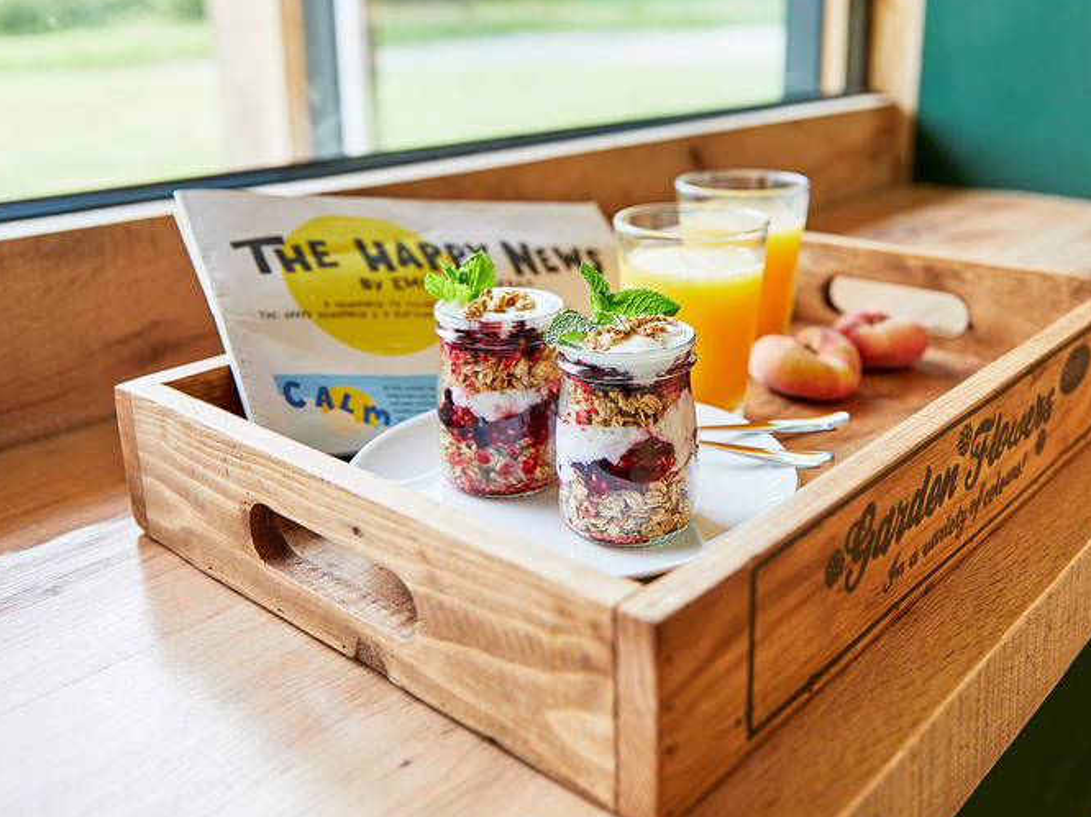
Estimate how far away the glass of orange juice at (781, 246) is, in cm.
101.1
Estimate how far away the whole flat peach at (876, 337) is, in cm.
97.2
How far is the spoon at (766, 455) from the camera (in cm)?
72.7
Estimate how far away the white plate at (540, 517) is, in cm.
66.3
